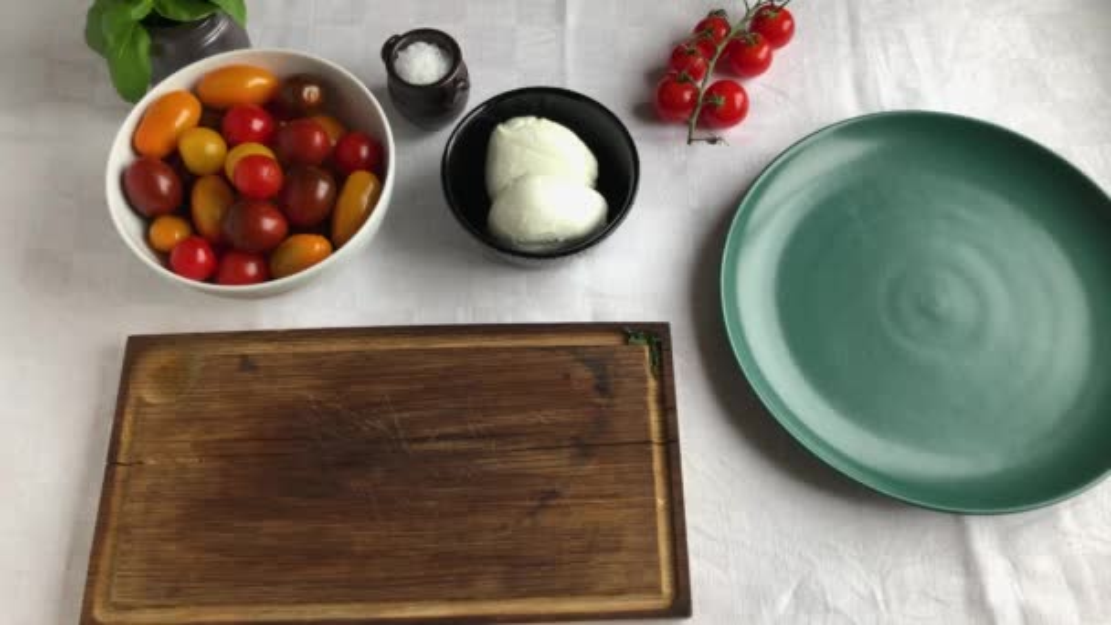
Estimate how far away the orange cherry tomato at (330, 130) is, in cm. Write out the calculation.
Edges: (314, 115), (336, 146)
Actual span ≈ 3.2 cm
Apparent span = √((336 − 314)² + (146 − 115)²) = 38 px
Focal length ≈ 830 px
Distance = focal length × actual span / apparent span = 830 × 3.2 / 38 = 69.9 cm
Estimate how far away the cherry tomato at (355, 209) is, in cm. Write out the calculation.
Edges: (372, 172), (334, 247)
Actual span ≈ 6.7 cm
Apparent span = √((372 − 334)² + (247 − 172)²) = 84 px
Distance = focal length × actual span / apparent span = 830 × 6.7 / 84 = 66.2 cm
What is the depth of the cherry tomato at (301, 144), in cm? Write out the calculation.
Edges: (275, 141), (332, 142)
Actual span ≈ 4.7 cm
Apparent span = √((332 − 275)² + (142 − 141)²) = 57 px
Distance = focal length × actual span / apparent span = 830 × 4.7 / 57 = 68.4 cm
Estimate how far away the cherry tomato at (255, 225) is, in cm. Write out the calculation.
Edges: (222, 226), (288, 226)
Actual span ≈ 5.2 cm
Apparent span = 288 − 222 = 66 px
Distance = focal length × actual span / apparent span = 830 × 5.2 / 66 = 65.4 cm
